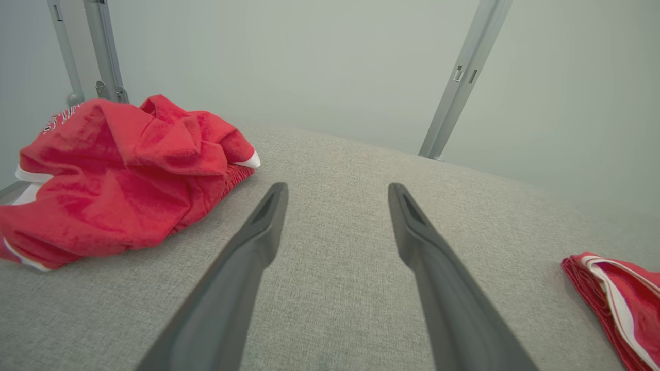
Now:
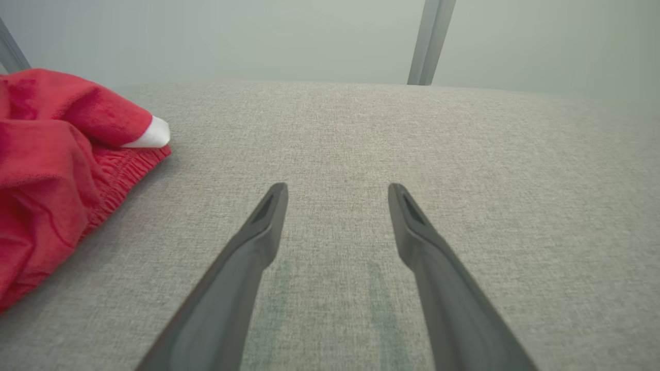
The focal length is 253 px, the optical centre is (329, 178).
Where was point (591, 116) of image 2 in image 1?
[551, 207]
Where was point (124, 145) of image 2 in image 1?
[235, 163]
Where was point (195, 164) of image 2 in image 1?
[267, 182]
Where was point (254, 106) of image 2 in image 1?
[305, 151]
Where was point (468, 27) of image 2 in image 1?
[477, 117]
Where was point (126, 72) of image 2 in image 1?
[195, 95]
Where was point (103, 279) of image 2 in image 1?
[213, 237]
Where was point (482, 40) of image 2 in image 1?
[487, 129]
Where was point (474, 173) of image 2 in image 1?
[446, 227]
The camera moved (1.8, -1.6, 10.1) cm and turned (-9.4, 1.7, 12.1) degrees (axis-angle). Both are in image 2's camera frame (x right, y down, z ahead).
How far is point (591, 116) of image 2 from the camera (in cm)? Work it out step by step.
In image 1: (551, 207)
Lens distortion: too large to triangulate
Depth by eye: about 28.2 cm
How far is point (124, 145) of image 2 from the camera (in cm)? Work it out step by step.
In image 1: (235, 163)
Lens distortion: small
With the camera's turn undone = (235, 163) rotated by (9.4, -1.7, -12.1) degrees = (219, 142)
Shift in x = 219 - 124 = 95 px
Pixels from centre = 219 - 329 = -110 px
Depth = (focal length * move right - pixels from centre * move ahead) / shift = (253 * 1.8 - (-110) * 10.1) / 95 = (455.4 - (-1111)) / 95 = 1566.4 / 95 = 16.5 cm
